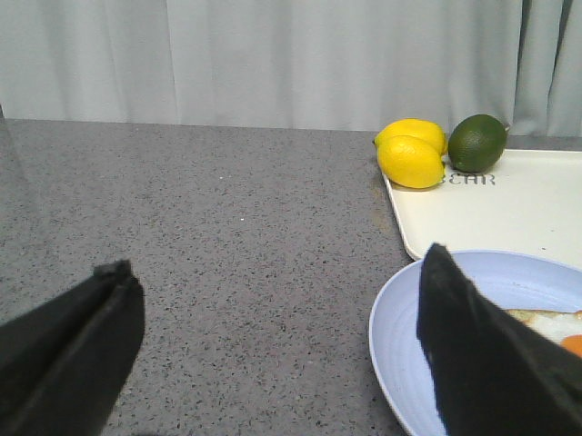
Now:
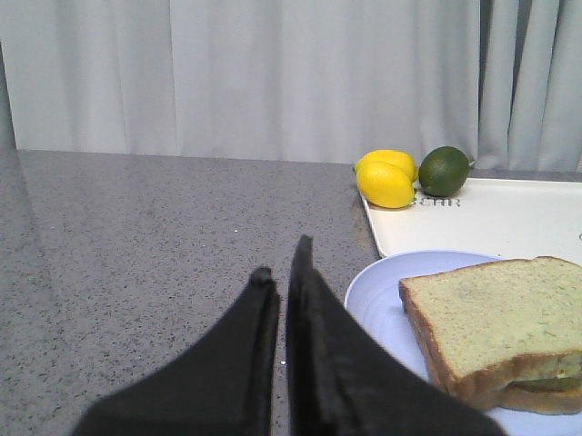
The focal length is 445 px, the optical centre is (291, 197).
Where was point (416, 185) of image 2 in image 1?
[445, 159]
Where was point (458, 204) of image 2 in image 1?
[493, 182]
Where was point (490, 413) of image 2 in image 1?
out of view
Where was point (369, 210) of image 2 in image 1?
[392, 191]
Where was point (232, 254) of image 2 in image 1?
[237, 250]
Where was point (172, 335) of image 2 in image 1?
[168, 361]
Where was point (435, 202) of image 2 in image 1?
[466, 179]
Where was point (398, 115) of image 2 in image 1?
[425, 76]
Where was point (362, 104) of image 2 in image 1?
[383, 63]
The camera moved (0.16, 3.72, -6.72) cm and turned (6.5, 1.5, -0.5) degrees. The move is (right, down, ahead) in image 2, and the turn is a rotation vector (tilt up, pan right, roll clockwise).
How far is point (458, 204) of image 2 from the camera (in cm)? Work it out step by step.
In image 1: (493, 182)
Lens distortion: small
Corrected for the turn = (493, 182) rotated by (-6.5, -1.5, 0.5) degrees = (480, 234)
Disparity in y = 234 - 204 = 30 px
Pixels from centre = 234 - 197 = 37 px
Depth = (focal length × move down - pixels from centre × move ahead) / disparity = (445 × 3.72 - 37 × (-6.72)) / 30 = (1655.4 - (-248.64)) / 30 = 1904.04 / 30 = 63.5 cm
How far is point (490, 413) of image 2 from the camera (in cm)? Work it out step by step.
In image 1: out of view, so can't triangulate
Estimated depth ≈ 30.6 cm
